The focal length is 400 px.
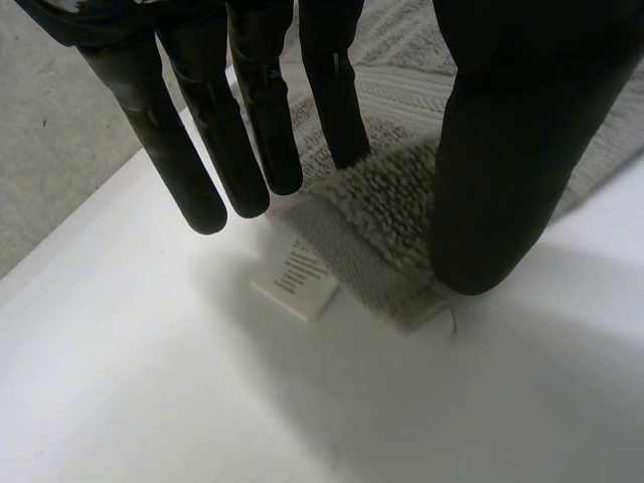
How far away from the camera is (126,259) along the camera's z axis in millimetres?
259

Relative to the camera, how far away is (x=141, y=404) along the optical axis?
5.95 inches

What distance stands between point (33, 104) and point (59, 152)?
0.06 m

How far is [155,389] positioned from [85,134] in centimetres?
50.3

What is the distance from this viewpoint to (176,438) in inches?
5.08

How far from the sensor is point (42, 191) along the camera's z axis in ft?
1.70

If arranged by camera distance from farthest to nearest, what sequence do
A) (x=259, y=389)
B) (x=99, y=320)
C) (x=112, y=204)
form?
(x=112, y=204) > (x=99, y=320) > (x=259, y=389)

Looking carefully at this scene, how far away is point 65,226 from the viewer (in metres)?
0.49

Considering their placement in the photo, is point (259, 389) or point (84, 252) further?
point (84, 252)

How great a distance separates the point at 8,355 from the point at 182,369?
198 mm

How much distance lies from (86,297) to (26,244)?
0.36m

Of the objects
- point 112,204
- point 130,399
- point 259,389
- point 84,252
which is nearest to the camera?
point 259,389

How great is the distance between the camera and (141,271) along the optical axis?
23.3 cm

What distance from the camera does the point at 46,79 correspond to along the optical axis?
1.627 ft

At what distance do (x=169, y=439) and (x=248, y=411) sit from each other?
3.2cm

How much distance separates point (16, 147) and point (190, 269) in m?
0.45

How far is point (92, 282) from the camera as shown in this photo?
266 mm

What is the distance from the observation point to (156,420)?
0.14 m

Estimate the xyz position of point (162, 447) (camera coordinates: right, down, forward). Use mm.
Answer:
(-53, 67, 130)

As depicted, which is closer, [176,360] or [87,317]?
[176,360]

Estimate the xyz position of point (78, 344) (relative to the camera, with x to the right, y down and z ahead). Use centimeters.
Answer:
(-13.5, 5.5, 21.7)

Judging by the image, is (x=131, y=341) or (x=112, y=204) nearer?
(x=131, y=341)

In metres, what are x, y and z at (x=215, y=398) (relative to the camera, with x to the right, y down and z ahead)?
(-0.036, 0.052, 0.132)
